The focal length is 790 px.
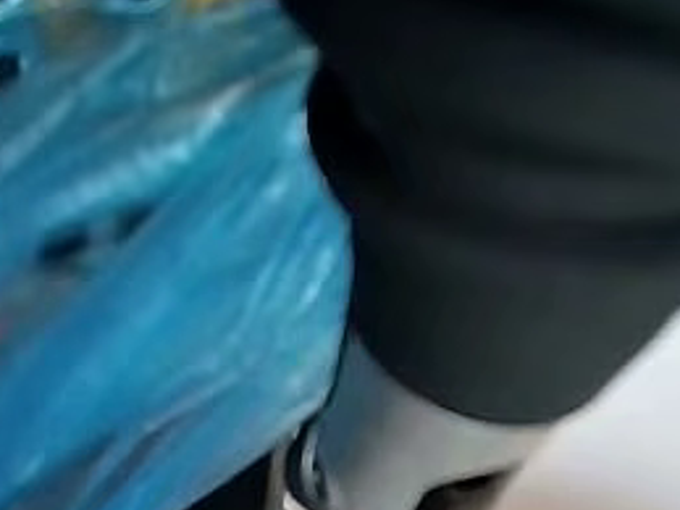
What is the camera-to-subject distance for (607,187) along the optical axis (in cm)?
10.7

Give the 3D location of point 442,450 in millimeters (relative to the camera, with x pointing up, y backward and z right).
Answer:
(-35, -142, 18)

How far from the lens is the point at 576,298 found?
4.59 inches

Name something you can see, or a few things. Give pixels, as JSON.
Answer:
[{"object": "translucent blue plastic bag", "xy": [30, 350]}]

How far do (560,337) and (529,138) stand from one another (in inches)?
1.39

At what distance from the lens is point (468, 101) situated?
0.329 feet

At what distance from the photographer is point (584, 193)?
0.351ft

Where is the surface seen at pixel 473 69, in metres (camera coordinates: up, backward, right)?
(0.021, -0.098, 0.015)

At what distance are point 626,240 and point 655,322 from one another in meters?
0.026

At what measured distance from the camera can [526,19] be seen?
0.094 meters

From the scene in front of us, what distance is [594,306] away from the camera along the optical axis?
0.387ft

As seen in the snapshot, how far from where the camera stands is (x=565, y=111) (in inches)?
3.88

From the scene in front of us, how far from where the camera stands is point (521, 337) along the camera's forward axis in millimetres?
123
